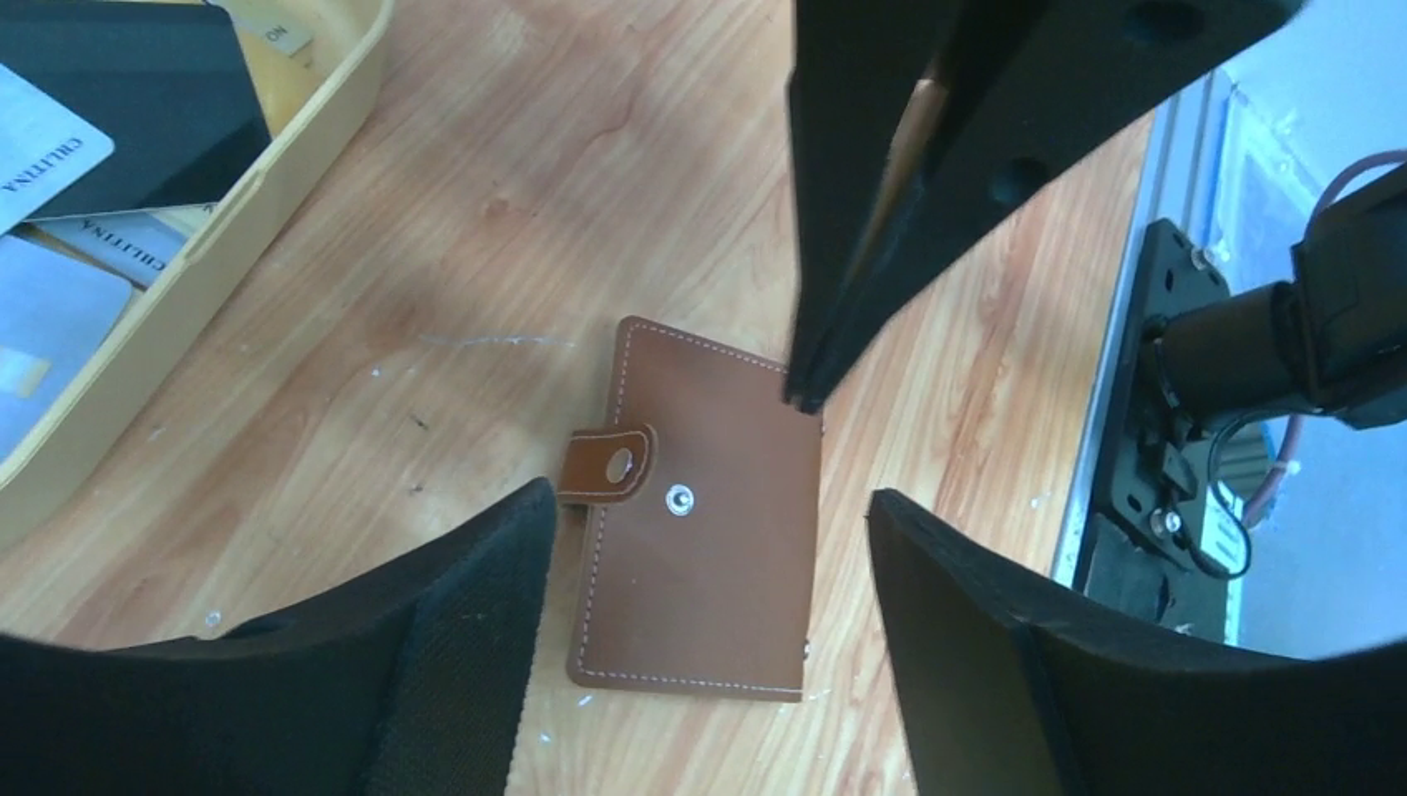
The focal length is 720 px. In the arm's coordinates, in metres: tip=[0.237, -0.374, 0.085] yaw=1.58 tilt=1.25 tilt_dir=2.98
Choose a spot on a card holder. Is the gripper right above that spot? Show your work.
Card holder: pixel (696, 473)
Spot straight below the gripper: (622, 530)
Error right in the image ≈ 0.022 m
Error up in the image ≈ 0.019 m
Image right, in the arm's axes = (cos(yaw), sin(yaw)) = (cos(1.58), sin(1.58)) = (-0.009, 1.000)
Image up, in the arm's axes = (-sin(yaw), cos(yaw)) = (-1.000, -0.009)
Move = error right × image right + error up × image up = 0.022 × (-0.009, 1.000) + 0.019 × (-1.000, -0.009) = (-0.019, 0.022) m
Goal = tip + move = (0.237, -0.374) + (-0.019, 0.022) = (0.218, -0.352) m
Distance to move = √((-0.019)² + 0.022²) = 0.029 m
Lined up (within 0.02 m)? 0.029 ≥ 0.02, so no
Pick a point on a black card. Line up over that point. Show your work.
Black card: pixel (138, 62)
Spot straight below the gripper: (622, 530)
Error right in the image ≈ -0.131 m
Error up in the image ≈ 0.097 m
Image right, in the arm's axes = (cos(yaw), sin(yaw)) = (cos(1.58), sin(1.58)) = (-0.009, 1.000)
Image up, in the arm's axes = (-sin(yaw), cos(yaw)) = (-1.000, -0.009)
Move = error right × image right + error up × image up = -0.131 × (-0.009, 1.000) + 0.097 × (-1.000, -0.009) = (-0.096, -0.132) m
Goal = tip + move = (0.237, -0.374) + (-0.096, -0.132) = (0.141, -0.506) m
Distance to move = √((-0.096)² + (-0.132)²) = 0.163 m
Lined up to begin with (within 0.02 m)? 0.163 ≥ 0.02, so no
